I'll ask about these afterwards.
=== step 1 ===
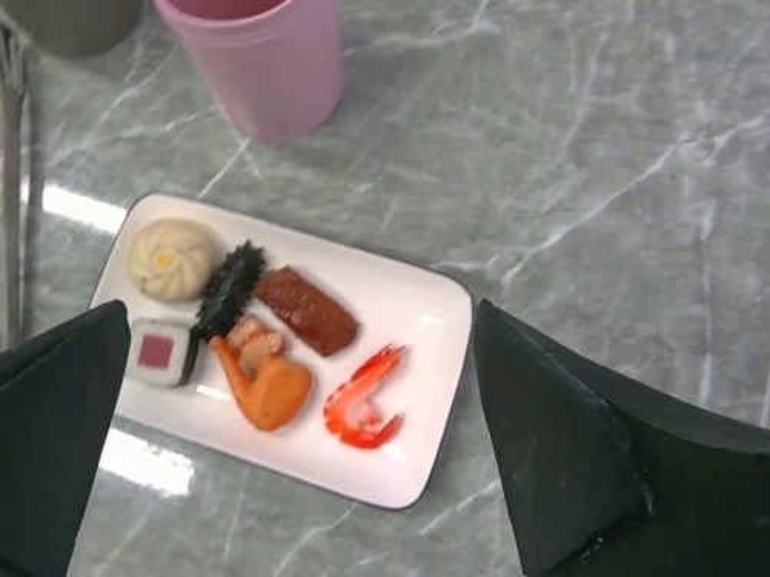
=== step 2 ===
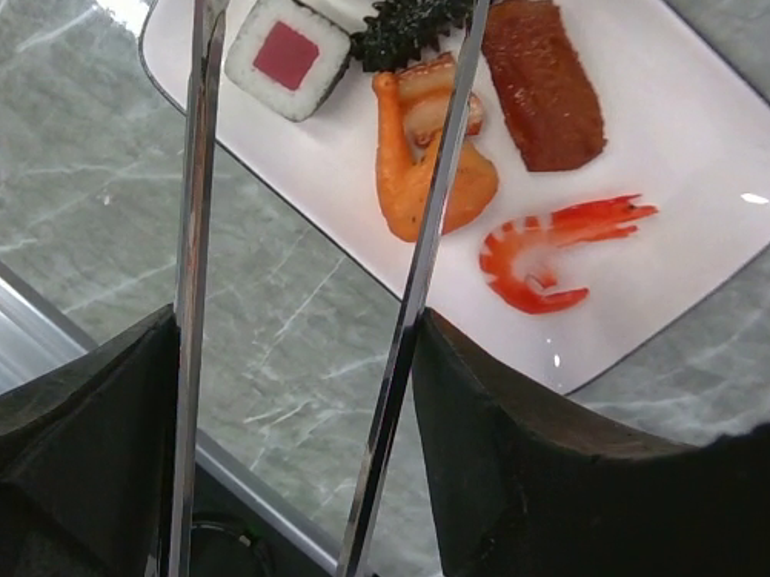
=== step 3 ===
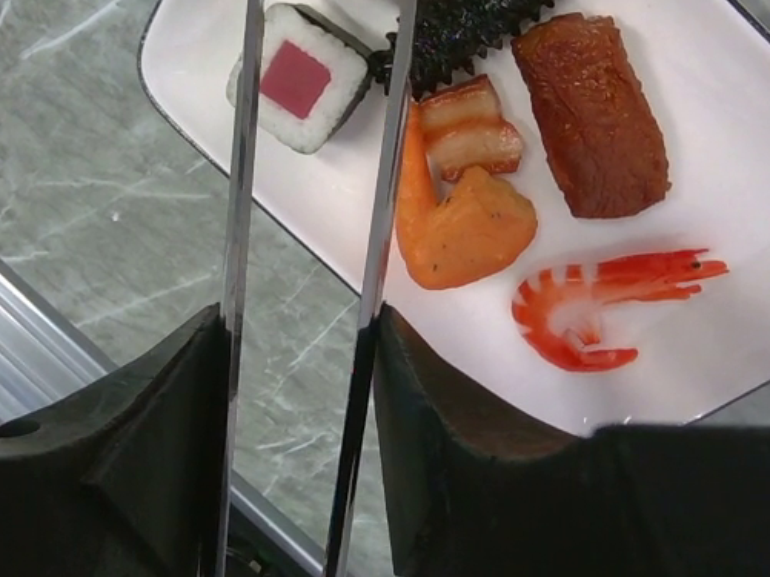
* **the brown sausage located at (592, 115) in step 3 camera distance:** 0.198 m
